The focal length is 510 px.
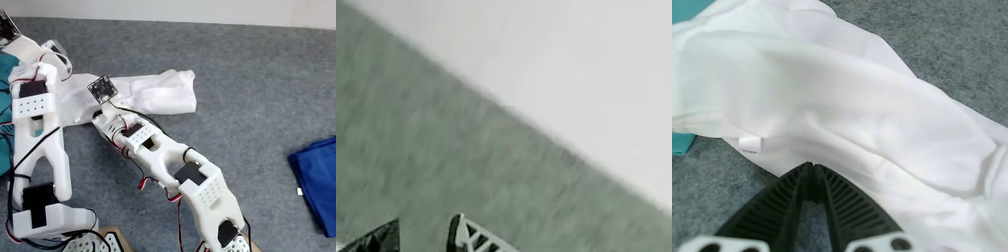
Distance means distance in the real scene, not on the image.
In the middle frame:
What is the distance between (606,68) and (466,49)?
94 mm

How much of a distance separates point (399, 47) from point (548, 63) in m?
0.10

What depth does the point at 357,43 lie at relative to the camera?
319 mm

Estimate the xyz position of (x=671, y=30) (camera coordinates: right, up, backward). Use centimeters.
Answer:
(10.1, 5.8, -34.2)

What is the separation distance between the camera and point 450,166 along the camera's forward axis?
303mm

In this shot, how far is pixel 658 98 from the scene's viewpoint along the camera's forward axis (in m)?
0.36

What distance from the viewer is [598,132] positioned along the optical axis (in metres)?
0.38

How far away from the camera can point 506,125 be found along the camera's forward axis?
13.37 inches

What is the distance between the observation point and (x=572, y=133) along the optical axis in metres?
0.38

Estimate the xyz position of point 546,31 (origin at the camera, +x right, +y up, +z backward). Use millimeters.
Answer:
(27, 62, -351)

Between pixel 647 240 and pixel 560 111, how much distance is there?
0.10 meters

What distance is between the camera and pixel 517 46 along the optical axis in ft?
1.17

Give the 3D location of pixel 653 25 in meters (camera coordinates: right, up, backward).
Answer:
(0.091, 0.062, -0.342)

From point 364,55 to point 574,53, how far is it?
0.14m

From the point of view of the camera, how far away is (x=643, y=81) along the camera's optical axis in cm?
36.1

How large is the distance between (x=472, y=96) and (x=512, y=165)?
5.3 cm

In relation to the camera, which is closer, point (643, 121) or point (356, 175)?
point (356, 175)

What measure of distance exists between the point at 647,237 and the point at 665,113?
8.5 centimetres

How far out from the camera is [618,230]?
13.39 inches
